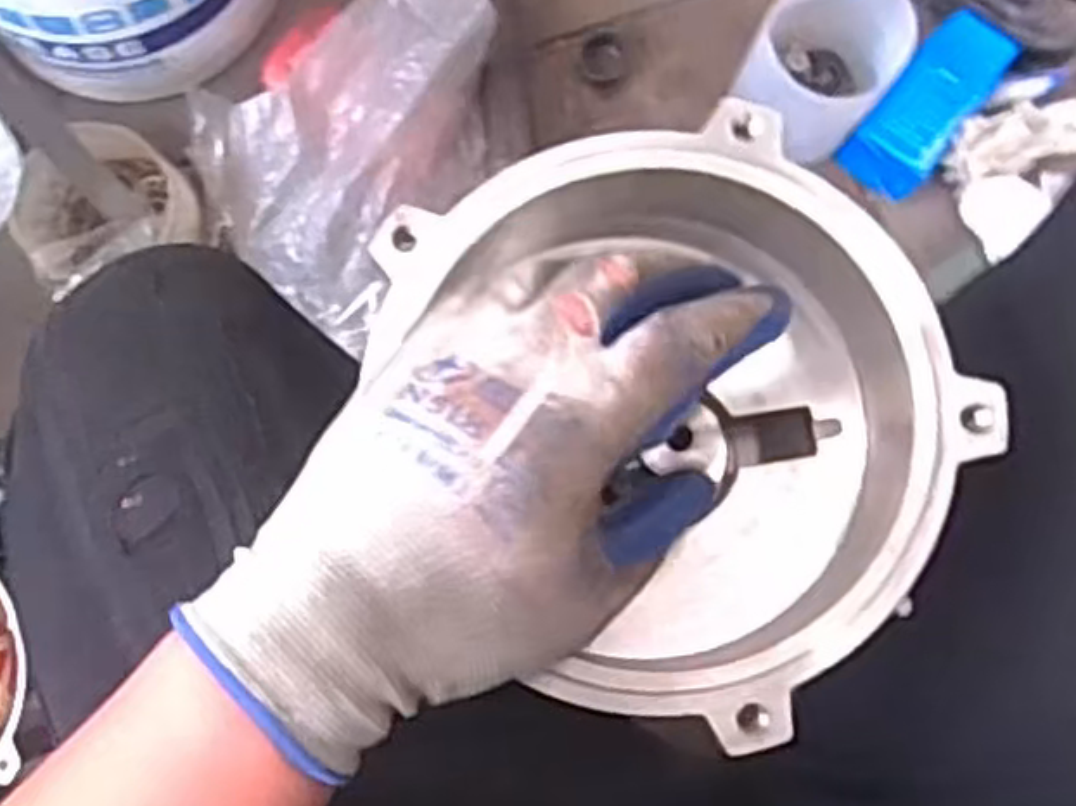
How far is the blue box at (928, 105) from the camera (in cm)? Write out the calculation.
Opposite edges: (995, 24), (866, 193)
Physical size ≈ 14.9 cm
Size in the image = √((995 − 866)² + (193 − 24)²) = 213 px
Focal length ≈ 1160 px
Distance = focal length × physical size ÷ size in the image = 1160 × 14.9 ÷ 213 = 81.1 cm
